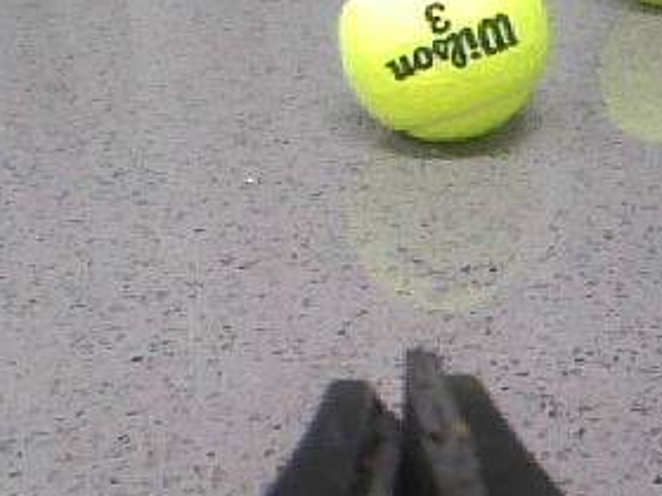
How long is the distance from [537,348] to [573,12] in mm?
269

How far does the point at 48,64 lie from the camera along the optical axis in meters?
0.46

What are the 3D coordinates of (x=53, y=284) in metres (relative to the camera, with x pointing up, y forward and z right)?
(-0.009, 0.307, -0.072)

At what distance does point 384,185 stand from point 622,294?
90 millimetres

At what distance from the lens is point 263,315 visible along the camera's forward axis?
288 millimetres

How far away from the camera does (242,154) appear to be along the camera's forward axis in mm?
375

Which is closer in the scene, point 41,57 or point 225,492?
point 225,492

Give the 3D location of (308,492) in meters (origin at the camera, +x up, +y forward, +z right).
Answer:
(-0.019, 0.092, -0.002)

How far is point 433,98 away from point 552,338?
10.6cm

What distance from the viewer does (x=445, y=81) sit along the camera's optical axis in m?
0.35

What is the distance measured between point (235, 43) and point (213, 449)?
264mm

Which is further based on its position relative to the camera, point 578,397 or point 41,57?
point 41,57

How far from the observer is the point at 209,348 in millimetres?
277

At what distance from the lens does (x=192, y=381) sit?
0.26 metres

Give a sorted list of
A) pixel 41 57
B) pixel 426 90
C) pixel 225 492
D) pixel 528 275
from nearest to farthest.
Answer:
pixel 225 492 → pixel 528 275 → pixel 426 90 → pixel 41 57

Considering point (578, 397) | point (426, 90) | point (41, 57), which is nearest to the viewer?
point (578, 397)

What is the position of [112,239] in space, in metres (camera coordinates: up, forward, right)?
(0.002, 0.327, -0.061)

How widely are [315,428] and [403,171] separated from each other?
0.847 ft

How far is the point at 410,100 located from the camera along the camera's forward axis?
35.4 centimetres

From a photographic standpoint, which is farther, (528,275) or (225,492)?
(528,275)

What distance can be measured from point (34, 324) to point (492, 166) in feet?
0.49

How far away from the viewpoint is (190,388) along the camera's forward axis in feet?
0.86

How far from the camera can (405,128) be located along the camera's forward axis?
366mm
